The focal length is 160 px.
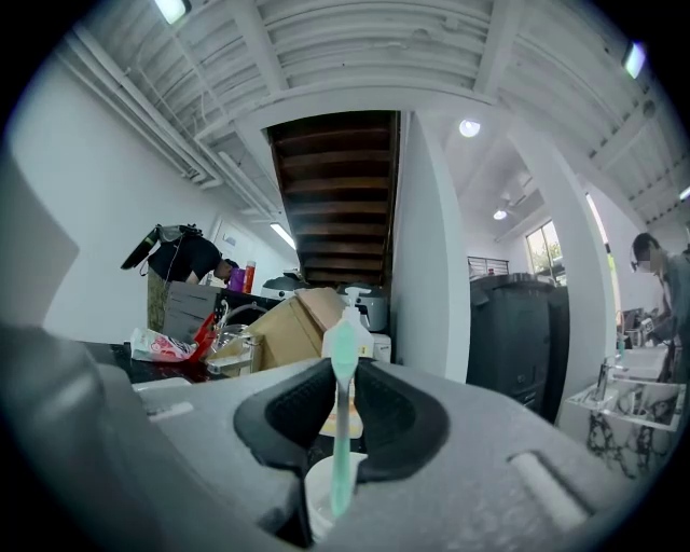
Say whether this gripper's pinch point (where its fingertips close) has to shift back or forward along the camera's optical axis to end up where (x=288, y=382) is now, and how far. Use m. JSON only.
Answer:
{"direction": "back", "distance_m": 0.041}

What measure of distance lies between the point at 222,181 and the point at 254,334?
7.964ft

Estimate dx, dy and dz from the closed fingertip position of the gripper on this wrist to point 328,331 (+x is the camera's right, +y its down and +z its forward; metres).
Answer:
(-0.029, 0.060, 0.210)

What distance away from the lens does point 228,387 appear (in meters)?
0.051

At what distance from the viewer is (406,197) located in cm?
154.2

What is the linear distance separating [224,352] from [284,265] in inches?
168.89

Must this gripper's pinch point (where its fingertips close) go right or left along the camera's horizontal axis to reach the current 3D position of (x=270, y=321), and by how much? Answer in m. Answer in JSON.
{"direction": "left", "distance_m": 0.195}

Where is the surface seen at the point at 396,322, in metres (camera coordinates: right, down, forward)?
(0.594, 0.567, 1.848)

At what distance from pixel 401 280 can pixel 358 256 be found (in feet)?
2.839

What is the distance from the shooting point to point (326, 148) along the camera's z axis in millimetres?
1469

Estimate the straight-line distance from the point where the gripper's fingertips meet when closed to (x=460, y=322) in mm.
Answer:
646

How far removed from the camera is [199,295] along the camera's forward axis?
2.140 ft

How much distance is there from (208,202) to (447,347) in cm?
327.8

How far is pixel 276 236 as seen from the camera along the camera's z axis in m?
3.916

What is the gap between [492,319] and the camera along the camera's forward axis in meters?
0.597

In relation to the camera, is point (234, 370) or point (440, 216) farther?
point (440, 216)

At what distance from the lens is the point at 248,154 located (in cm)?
161.3

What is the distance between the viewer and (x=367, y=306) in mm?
1430

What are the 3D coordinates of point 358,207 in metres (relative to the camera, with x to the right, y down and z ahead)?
(0.144, -0.804, 1.834)

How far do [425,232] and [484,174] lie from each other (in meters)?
2.977

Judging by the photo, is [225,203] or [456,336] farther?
[225,203]

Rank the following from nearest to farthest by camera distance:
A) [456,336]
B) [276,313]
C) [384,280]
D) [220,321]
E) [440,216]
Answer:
[276,313], [456,336], [220,321], [440,216], [384,280]

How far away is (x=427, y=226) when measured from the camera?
0.907 metres

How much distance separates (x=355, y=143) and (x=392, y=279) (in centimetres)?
185.9

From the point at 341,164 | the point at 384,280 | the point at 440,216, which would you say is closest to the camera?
the point at 440,216

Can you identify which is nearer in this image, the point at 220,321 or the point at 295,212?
the point at 220,321

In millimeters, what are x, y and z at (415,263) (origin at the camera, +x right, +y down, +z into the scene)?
(520, -88, 1161)
